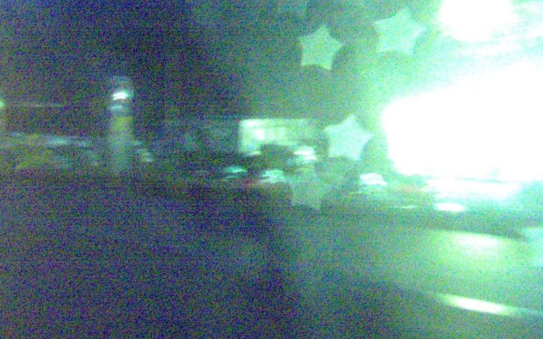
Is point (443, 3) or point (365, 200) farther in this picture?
point (443, 3)

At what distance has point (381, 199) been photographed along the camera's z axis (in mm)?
10359

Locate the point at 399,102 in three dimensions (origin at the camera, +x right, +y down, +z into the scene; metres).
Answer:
(10.32, -5.61, 52.57)

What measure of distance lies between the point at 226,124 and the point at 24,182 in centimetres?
6130

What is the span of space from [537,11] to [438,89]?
25.2 m

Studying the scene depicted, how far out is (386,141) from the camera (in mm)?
53242

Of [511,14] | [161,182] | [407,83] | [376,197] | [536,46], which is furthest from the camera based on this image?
[407,83]

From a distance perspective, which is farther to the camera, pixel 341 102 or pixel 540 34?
pixel 341 102

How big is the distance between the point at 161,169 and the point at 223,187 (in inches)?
53.0

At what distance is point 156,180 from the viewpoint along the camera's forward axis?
37.6 feet

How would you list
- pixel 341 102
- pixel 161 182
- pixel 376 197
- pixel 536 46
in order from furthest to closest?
pixel 341 102 → pixel 536 46 → pixel 161 182 → pixel 376 197

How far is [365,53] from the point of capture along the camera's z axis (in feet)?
93.0

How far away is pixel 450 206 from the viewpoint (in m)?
9.67

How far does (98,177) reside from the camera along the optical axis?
11530 millimetres

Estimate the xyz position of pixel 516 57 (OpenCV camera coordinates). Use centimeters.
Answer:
(1014, -472, 2744)

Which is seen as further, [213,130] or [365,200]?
[213,130]

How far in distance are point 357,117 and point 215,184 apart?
43894 mm

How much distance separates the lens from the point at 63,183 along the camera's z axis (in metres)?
11.5

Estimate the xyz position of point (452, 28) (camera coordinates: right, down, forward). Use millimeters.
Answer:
(8345, -6527, 29774)

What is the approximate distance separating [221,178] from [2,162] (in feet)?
23.4

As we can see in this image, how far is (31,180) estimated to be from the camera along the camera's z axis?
467 inches

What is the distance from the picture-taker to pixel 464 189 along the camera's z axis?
34.2 ft

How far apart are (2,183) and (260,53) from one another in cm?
2090
